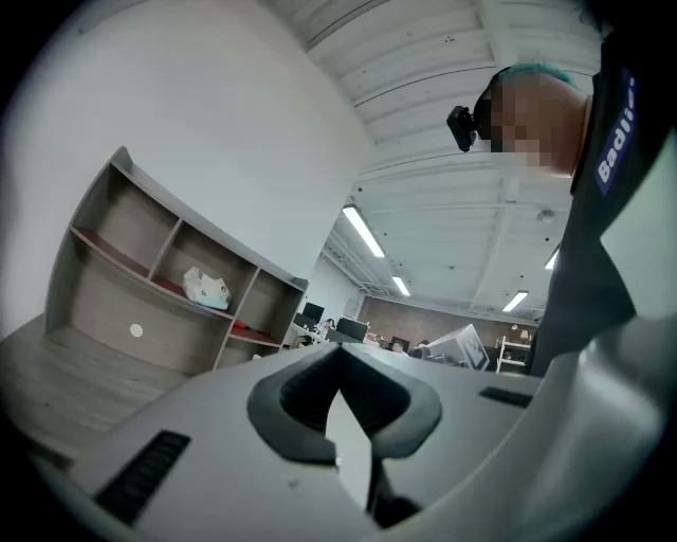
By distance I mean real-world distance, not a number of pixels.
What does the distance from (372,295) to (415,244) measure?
363.0 centimetres

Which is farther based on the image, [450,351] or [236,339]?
[236,339]

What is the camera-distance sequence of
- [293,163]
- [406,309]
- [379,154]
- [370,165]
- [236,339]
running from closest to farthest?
[236,339] → [293,163] → [379,154] → [370,165] → [406,309]

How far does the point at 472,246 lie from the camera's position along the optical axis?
6.980 feet

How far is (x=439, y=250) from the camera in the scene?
2611 mm

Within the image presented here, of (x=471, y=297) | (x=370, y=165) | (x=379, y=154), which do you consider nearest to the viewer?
(x=379, y=154)

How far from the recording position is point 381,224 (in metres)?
2.653

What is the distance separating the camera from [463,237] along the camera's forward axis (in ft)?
6.775

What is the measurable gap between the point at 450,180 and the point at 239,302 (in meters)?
2.117

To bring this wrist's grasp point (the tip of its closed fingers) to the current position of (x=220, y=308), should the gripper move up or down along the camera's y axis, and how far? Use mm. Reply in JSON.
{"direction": "down", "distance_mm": 83}

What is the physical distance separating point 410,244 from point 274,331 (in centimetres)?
276.5

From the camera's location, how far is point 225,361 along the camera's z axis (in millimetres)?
583

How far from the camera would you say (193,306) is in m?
0.466

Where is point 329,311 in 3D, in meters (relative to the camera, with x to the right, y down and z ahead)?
(-0.310, 1.387, 5.139)

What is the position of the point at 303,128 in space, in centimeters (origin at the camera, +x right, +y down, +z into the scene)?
(-21.4, -84.5, 75.9)

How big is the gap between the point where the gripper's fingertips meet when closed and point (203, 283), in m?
0.540

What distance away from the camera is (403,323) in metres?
5.256

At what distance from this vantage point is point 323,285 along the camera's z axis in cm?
488.5

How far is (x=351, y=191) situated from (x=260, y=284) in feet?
6.512

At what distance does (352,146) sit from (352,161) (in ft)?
0.471

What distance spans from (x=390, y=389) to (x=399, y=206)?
94.85 inches

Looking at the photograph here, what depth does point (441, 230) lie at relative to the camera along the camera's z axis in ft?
7.088

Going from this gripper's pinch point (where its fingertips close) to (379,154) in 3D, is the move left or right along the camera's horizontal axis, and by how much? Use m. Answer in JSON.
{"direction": "right", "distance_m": 0.433}

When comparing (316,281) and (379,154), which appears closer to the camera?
(379,154)

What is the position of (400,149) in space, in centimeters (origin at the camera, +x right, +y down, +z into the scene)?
(63.2, -123.5, 135.7)

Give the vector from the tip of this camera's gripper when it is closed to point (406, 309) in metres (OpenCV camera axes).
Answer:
(2.442, 1.394, 5.317)
